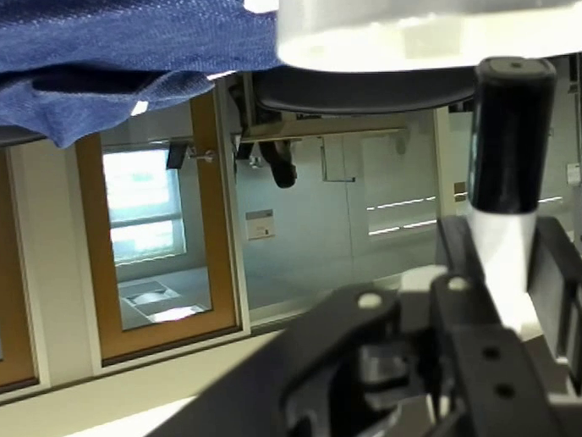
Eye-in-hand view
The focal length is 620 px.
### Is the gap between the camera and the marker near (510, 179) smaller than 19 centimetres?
yes

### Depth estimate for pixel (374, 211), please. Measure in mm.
5422

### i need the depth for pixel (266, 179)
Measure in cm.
503

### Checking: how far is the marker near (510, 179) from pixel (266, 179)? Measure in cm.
489

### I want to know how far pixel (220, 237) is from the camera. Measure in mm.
4650

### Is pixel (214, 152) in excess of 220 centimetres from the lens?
yes

